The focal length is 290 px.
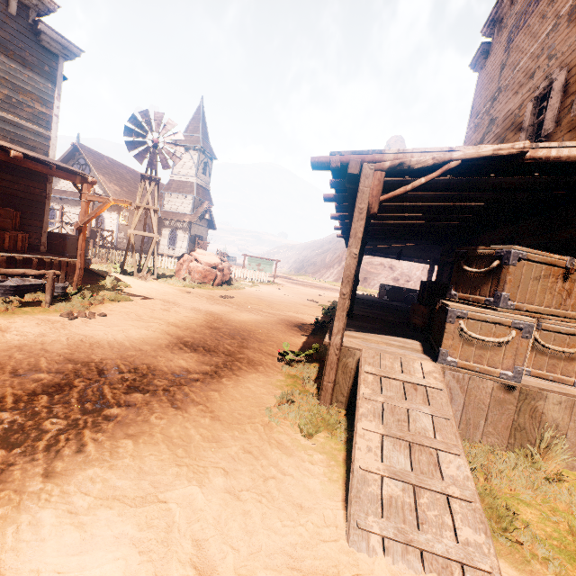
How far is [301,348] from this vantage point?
7203mm

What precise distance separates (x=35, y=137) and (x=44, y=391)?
1020 cm

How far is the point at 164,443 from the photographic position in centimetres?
295

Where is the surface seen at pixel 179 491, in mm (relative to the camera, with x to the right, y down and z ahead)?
(-895, 1682, 2377)

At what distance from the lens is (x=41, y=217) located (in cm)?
1009

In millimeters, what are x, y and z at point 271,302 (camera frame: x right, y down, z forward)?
(-829, 740, 14344)

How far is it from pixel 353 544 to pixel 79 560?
1835mm

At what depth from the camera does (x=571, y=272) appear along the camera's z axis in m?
4.00

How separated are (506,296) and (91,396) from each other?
5.52 metres

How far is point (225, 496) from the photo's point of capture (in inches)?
95.1

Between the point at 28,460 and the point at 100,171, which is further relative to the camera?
the point at 100,171

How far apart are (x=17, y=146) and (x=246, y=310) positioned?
9035mm

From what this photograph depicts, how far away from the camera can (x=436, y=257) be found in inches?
640

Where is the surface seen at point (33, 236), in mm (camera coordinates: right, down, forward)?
(-8801, -1791, 9969)

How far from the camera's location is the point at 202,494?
2.39 meters

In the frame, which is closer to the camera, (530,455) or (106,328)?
(530,455)

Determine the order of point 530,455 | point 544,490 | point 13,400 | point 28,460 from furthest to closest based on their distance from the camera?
point 530,455 > point 13,400 > point 544,490 > point 28,460

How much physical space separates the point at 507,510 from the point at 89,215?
34.8 ft

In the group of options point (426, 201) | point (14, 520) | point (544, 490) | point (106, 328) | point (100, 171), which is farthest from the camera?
point (100, 171)

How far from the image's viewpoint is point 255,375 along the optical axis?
5.01 meters

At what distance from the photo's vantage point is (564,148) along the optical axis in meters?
3.56

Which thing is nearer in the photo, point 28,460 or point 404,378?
point 28,460

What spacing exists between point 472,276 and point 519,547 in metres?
3.21
